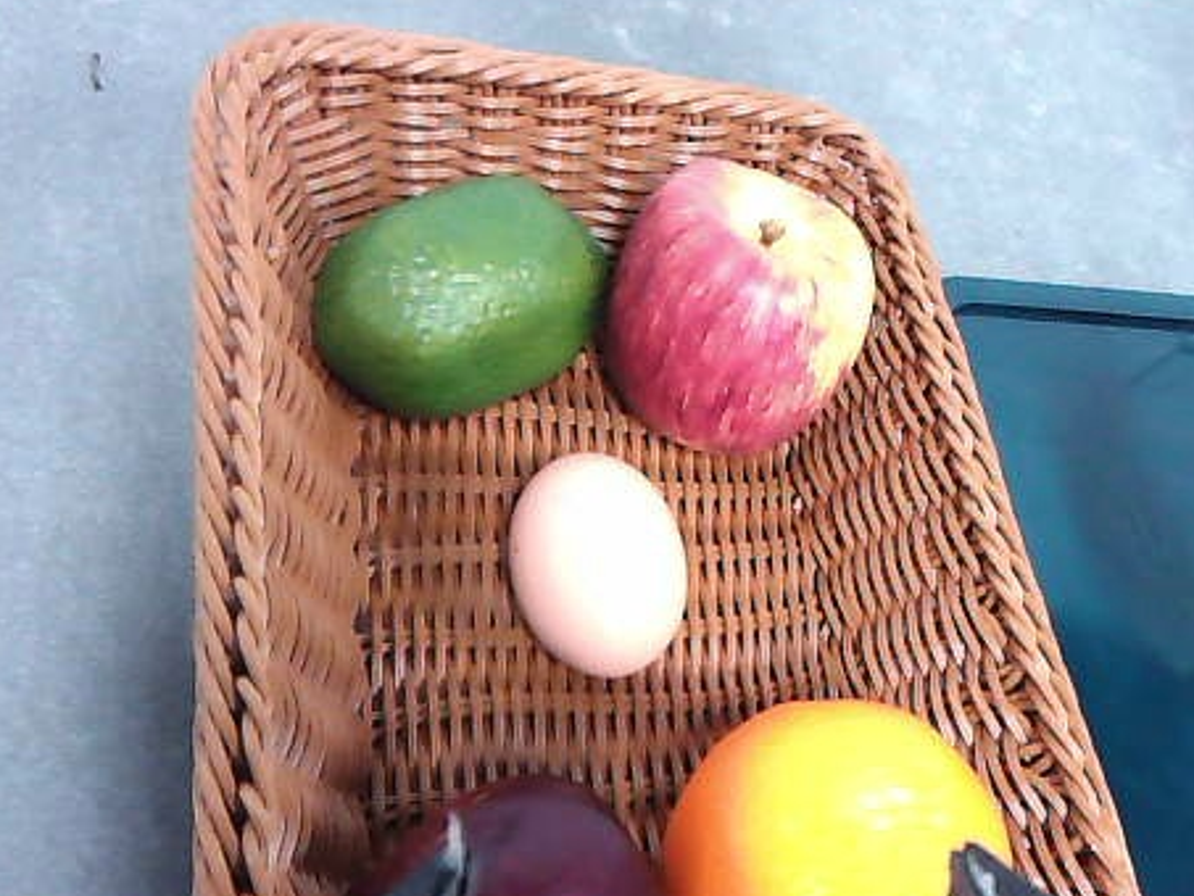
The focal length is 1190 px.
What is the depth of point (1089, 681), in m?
0.381
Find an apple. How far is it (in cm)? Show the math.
Location: (744, 288)
Edge pixels: (672, 435), (796, 187)
Span in the image = √((796 - 672)² + (435 - 187)²) = 277 px
True span ≈ 7.5 cm
Depth = focal length · true span / span in the image = 1190 · 7.5 / 277 = 32.2 cm
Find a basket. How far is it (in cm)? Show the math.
Location: (375, 678)
Edge pixels: (196, 529), (1002, 483)
Span in the image = √((1002 - 196)² + (529 - 483)²) = 807 px
True span ≈ 19.9 cm
Depth = focal length · true span / span in the image = 1190 · 19.9 / 807 = 29.3 cm
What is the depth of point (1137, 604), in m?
0.402
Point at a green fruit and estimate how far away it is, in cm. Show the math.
Location: (457, 301)
Edge pixels: (319, 352), (597, 245)
Span in the image = √((597 - 319)² + (352 - 245)²) = 298 px
True span ≈ 7.8 cm
Depth = focal length · true span / span in the image = 1190 · 7.8 / 298 = 31.1 cm
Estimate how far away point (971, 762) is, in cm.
30.5
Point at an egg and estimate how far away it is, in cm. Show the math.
Location: (597, 560)
Edge pixels: (598, 454), (598, 675)
Span in the image = 675 - 454 = 221 px
True span ≈ 5.7 cm
Depth = focal length · true span / span in the image = 1190 · 5.7 / 221 = 30.7 cm
